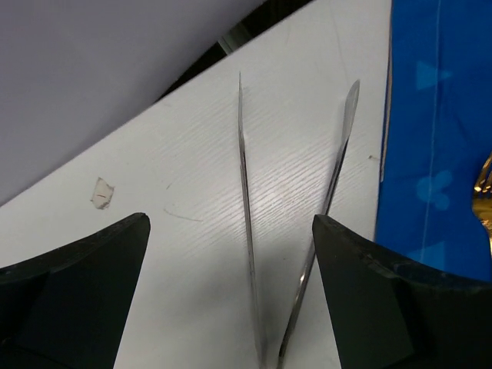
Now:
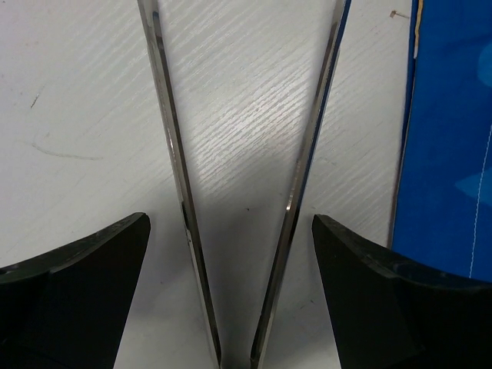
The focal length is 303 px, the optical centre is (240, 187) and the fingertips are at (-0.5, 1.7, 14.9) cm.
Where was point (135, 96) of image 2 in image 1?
[226, 185]
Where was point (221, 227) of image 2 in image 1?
[268, 267]
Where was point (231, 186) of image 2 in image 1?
[275, 244]
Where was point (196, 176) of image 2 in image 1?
[256, 235]
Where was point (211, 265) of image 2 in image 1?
[260, 287]
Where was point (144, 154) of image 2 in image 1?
[227, 220]
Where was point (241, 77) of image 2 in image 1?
[285, 183]
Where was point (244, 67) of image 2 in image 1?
[288, 178]
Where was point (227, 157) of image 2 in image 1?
[274, 227]
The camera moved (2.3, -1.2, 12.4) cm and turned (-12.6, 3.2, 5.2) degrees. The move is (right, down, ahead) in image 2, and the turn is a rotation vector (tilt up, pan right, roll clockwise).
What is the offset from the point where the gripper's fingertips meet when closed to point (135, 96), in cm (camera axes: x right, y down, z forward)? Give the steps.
Same point in image 1: (226, 185)
Lens distortion: small
With the camera's turn undone = (226, 185) rotated by (12.6, -3.2, -5.2) degrees = (205, 119)
Disparity in x = 205 - 135 = 70 px
Pixels from centre = 205 - 240 = -35 px
Depth = (focal length * move right - pixels from centre * move ahead) / disparity = (303 * 2.3 - (-35) * 12.4) / 70 = (696.9 - (-434)) / 70 = 1130.9 / 70 = 16.2 cm
Right of the camera = (x - centre x) * depth / focal length = (135 - 240) * 16.2 / 303 = -5.6 cm
Down from the camera = (y - centre y) * depth / focal length = (96 - 187) * 16.2 / 303 = -4.9 cm
From the fingertips = (right, down, depth) - fingertips = (-5.6, -4.9, 16.2) - (-0.5, 1.7, 14.9) = (-5.1, -6.6, 1.3) cm
Would closing now pinch that exact spot? no
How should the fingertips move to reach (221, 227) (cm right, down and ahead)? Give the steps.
Same point in image 1: (268, 267)
Lens distortion: small
With the camera's turn undone = (268, 267) rotated by (12.6, -3.2, -5.2) degrees = (254, 197)
Disparity in x = 254 - 221 = 33 px
Pixels from centre = 254 - 240 = 14 px
Depth = (focal length * move right - pixels from centre * move ahead) / disparity = (303 * 2.3 - 14 * 12.4) / 33 = (696.9 - 173.6) / 33 = 523.3 / 33 = 15.9 cm
Right of the camera = (x - centre x) * depth / focal length = (221 - 240) * 15.9 / 303 = -1.0 cm
Down from the camera = (y - centre y) * depth / focal length = (227 - 187) * 15.9 / 303 = 2.1 cm
From the fingertips = (right, down, depth) - fingertips = (-1.0, 2.1, 15.9) - (-0.5, 1.7, 14.9) = (-0.5, 0.4, 1.0) cm
Would closing now pinch that exact spot? yes
